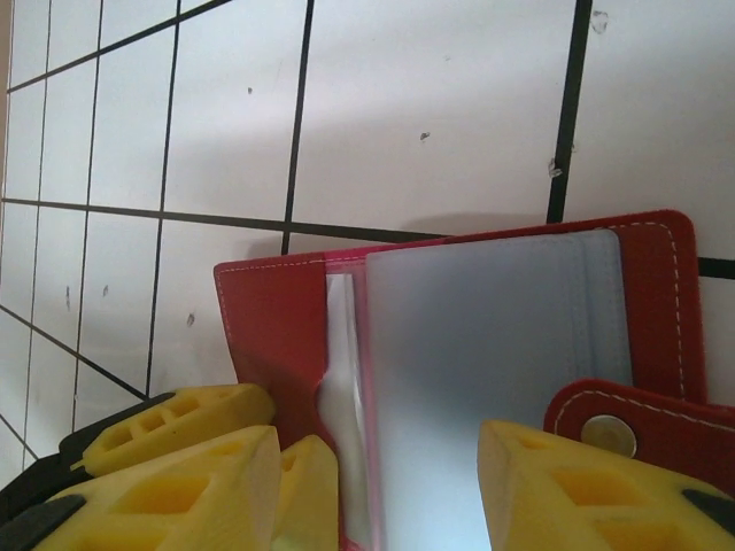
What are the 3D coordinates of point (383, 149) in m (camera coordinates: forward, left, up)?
(0.148, -0.005, 0.043)

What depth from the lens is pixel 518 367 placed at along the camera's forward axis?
0.106 meters

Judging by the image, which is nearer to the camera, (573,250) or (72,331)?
(573,250)

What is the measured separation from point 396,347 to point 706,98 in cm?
9.1

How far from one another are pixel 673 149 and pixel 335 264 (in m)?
0.092

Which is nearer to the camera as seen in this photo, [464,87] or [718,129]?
[718,129]

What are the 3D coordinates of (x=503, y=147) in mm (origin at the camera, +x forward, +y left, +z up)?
(123, -37, 36)

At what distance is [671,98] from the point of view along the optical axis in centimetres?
9.9

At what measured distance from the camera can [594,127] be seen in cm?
10.9

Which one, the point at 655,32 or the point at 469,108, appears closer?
the point at 655,32

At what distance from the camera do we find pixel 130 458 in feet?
0.474

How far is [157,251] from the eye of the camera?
241 mm

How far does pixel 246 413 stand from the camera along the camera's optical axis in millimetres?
167

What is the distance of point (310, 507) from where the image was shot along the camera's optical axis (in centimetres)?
12.4

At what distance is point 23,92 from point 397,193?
41.8 cm

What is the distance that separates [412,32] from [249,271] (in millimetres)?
98

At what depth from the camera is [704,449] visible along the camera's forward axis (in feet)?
0.260

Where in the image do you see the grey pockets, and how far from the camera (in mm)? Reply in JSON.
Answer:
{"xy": [494, 344], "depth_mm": 109}
